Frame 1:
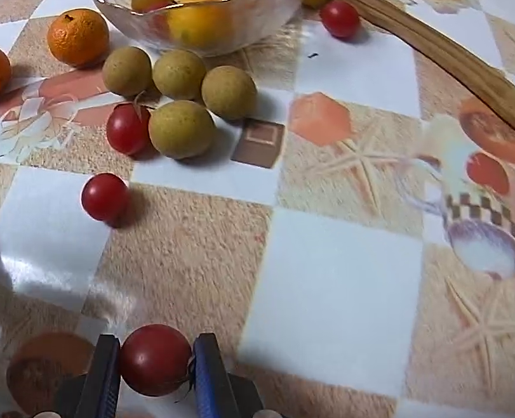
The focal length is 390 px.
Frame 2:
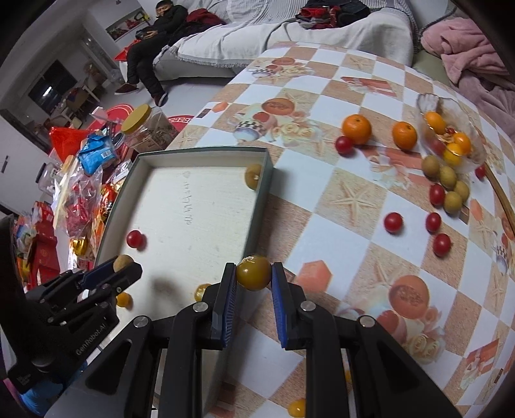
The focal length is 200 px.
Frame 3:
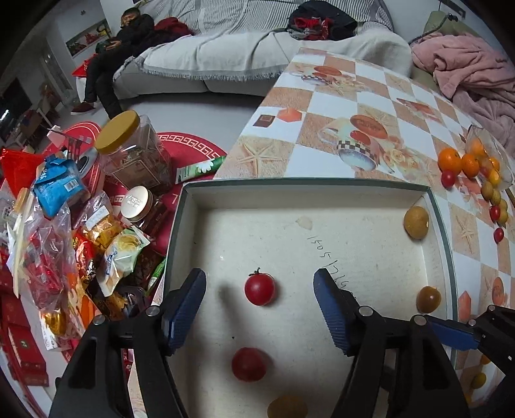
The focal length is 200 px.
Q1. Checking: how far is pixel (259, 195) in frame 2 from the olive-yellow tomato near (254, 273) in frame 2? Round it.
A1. 4 inches

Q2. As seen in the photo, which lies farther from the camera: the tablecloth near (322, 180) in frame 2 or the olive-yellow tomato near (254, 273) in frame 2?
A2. The tablecloth

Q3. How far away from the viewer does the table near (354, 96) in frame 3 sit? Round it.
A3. 9 inches

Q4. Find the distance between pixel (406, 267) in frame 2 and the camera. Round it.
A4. 6 inches

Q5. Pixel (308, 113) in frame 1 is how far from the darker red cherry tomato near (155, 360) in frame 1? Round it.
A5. 5 inches

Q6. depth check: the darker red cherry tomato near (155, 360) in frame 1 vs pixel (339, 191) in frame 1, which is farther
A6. Pixel (339, 191) in frame 1

